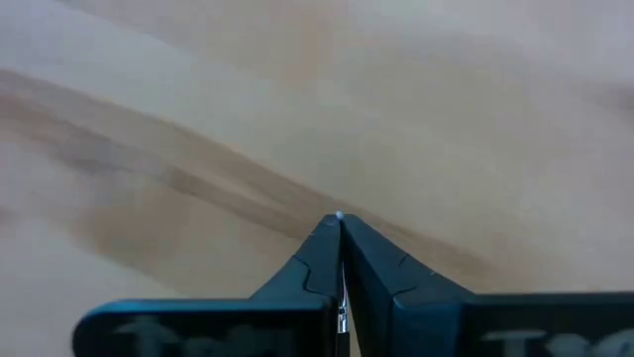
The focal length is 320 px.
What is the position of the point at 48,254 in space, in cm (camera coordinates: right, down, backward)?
(-11.7, 3.4, -13.9)

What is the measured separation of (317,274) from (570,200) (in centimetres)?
10.8

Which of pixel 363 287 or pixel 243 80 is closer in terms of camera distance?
pixel 363 287

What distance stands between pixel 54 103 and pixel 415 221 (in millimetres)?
166

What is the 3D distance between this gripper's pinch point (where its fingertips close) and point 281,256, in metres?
0.033

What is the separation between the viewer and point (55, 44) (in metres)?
0.147

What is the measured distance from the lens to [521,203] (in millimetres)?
120

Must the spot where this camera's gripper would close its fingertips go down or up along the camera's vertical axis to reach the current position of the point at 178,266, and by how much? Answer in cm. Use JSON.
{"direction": "down", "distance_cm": 1.8}

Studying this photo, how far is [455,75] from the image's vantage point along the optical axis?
0.415 ft

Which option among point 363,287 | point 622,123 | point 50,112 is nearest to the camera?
point 363,287

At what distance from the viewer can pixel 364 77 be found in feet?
0.428

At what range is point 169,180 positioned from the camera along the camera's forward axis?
136 mm

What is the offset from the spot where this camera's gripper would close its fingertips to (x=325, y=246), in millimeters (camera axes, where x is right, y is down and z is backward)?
(-8, -1, 30)

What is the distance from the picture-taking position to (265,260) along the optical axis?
12.9 cm

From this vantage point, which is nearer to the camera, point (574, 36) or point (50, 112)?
point (574, 36)

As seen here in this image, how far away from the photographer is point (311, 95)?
132 mm

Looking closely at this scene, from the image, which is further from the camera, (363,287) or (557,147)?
(557,147)

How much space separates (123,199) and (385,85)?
12.0cm

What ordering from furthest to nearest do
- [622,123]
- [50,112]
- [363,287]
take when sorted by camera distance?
[50,112], [622,123], [363,287]

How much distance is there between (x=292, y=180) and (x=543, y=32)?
0.373 feet

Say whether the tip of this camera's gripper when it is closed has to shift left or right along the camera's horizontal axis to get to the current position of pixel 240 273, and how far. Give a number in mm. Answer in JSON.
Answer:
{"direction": "left", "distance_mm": 41}

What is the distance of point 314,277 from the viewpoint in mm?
65

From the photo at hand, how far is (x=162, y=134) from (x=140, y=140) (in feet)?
0.035

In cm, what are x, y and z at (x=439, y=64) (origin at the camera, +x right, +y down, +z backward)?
(4.9, -4.4, -12.8)

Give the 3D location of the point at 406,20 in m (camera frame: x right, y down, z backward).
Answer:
(0.037, -0.064, -0.130)

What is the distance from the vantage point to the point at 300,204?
12.9 cm

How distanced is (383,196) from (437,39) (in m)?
0.067
